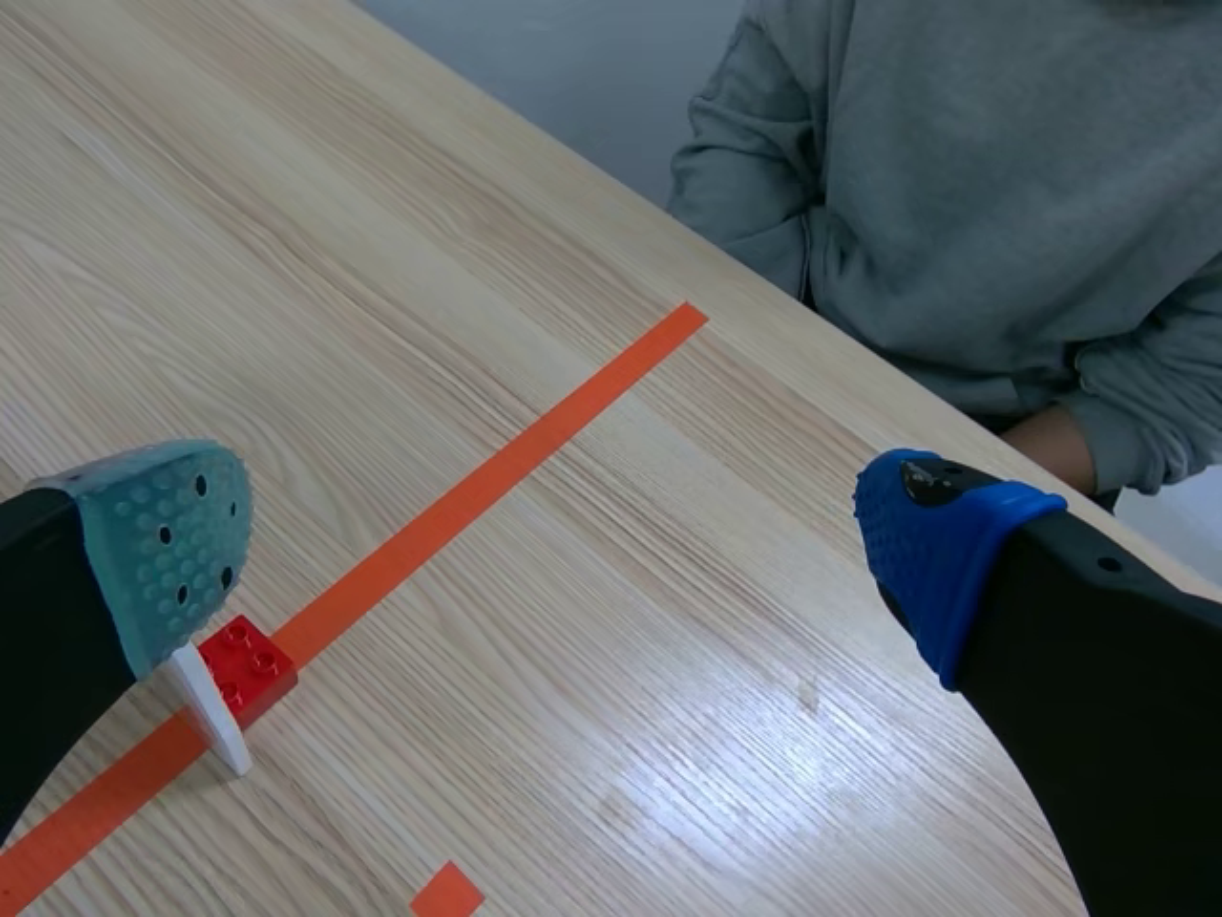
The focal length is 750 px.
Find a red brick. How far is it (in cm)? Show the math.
Position in the image: (243, 669)
Opposite edges: (214, 635), (273, 702)
Apparent size = sqrt((273 - 214)^2 + (702 - 635)^2) = 89 px
Real size ≈ 3.5 cm
Depth = focal length * real size / apparent size = 750 * 3.5 / 89 = 29.5 cm
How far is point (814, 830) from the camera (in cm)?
31.4
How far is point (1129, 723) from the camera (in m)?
0.069
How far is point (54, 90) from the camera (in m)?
0.477
